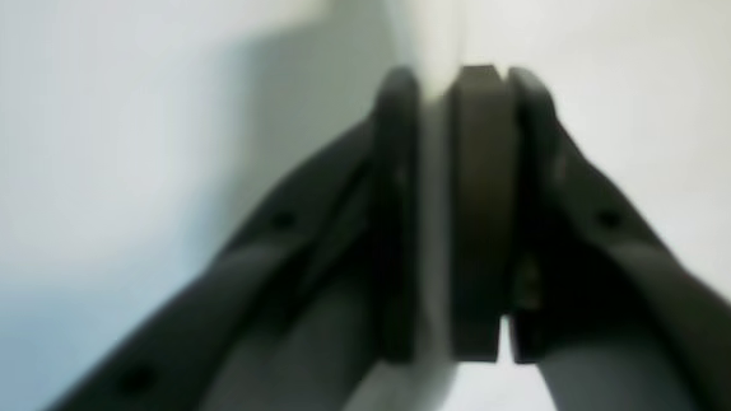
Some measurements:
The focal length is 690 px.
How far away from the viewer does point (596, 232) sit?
Maybe 8.2 cm.
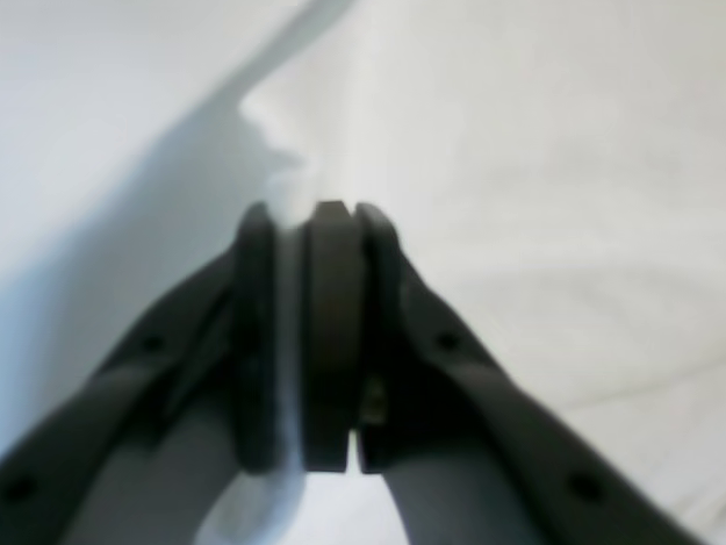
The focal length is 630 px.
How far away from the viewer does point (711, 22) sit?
Maybe 15.7 cm.
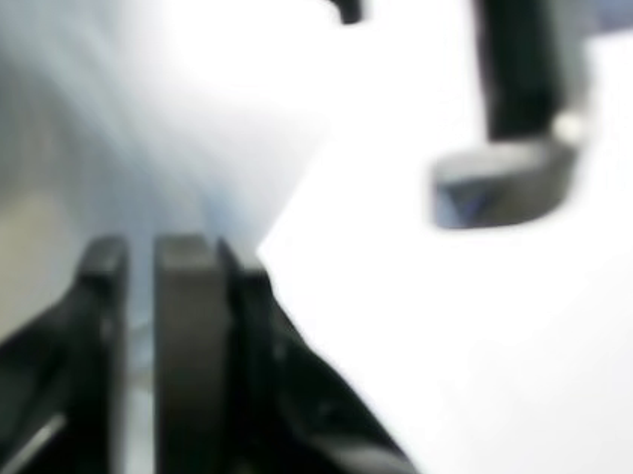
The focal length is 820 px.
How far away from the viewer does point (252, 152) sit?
Maybe 24.7 cm.
